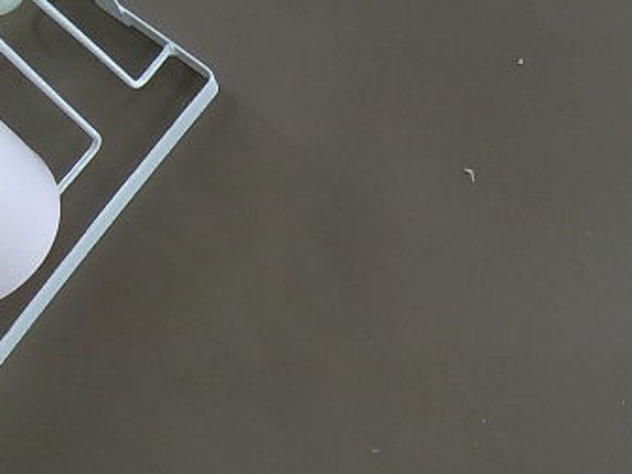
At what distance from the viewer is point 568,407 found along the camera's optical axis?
1.296ft

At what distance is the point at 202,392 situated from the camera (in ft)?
1.33

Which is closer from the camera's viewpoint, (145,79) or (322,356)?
(322,356)

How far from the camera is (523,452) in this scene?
39.2 centimetres

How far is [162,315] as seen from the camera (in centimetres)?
41.5

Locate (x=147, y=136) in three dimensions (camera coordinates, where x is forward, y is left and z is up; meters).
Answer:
(0.432, 0.080, 0.048)

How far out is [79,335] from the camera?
41.5cm

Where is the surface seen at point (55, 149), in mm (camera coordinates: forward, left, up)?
(434, 123, 41)

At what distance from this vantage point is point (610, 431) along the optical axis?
391 millimetres

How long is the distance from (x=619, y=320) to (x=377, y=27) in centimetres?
18.7

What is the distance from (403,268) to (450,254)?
0.92 inches

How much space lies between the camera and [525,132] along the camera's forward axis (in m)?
0.42

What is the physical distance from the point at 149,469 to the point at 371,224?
0.496 feet

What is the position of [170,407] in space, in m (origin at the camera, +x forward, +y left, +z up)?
(0.405, 0.066, -0.078)

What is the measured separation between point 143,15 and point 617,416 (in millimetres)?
300

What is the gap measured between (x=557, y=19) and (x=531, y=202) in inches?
3.79

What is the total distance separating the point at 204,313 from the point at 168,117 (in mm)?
97

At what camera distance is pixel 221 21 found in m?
0.45

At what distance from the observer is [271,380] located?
1.330ft

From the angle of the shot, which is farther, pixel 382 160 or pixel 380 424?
pixel 382 160
